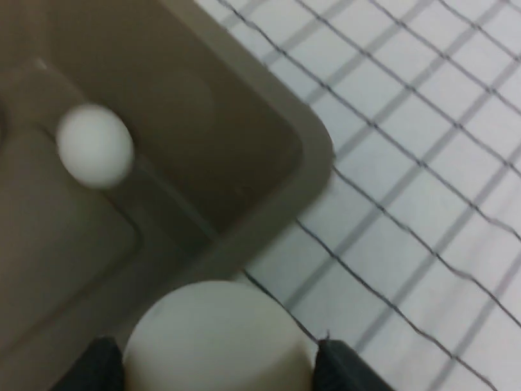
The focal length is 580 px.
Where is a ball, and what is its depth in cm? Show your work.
Pixel: (93, 140)
Edge pixels: (68, 112), (122, 180)
Span in pixels = sqrt((122 - 68)**2 + (180 - 112)**2) = 87 px
True span ~ 4.7 cm
Distance = focal length * true span / span in pixels = 580 * 4.7 / 87 = 31.3 cm
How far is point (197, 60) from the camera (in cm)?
27.4
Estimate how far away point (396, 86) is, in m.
0.407
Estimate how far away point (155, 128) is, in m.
0.323
